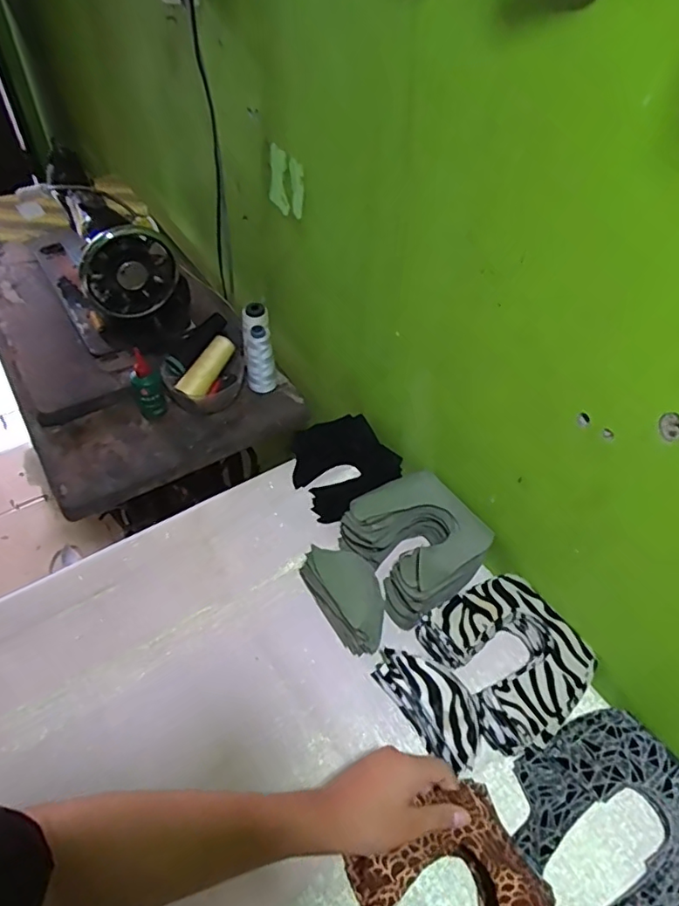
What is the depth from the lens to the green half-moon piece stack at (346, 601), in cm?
63.1
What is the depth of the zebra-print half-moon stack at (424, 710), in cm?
56.8
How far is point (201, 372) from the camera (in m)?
0.826
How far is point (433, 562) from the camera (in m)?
0.658
